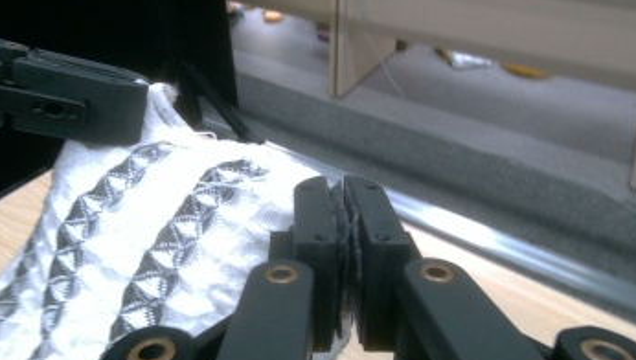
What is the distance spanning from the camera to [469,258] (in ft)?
1.376

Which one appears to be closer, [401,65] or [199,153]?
[199,153]

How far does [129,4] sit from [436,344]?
1.426 meters

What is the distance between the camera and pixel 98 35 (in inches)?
45.85

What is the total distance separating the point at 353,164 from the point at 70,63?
1362mm

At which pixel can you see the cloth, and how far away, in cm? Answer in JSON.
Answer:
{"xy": [164, 228], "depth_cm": 10.8}

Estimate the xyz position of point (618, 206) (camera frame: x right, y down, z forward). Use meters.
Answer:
(0.944, 0.084, 1.301)

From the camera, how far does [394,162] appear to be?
148.2 cm

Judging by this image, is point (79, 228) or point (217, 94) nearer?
point (79, 228)

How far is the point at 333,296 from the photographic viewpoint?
0.254 ft

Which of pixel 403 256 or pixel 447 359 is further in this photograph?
pixel 403 256

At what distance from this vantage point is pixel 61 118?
0.132 meters

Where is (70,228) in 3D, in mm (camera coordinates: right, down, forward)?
(-77, 15, 120)

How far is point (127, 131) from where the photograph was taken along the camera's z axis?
14.1cm

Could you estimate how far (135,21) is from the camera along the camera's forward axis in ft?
4.111

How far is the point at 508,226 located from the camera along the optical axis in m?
1.257

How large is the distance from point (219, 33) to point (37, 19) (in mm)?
538

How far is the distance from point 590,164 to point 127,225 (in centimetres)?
168.6
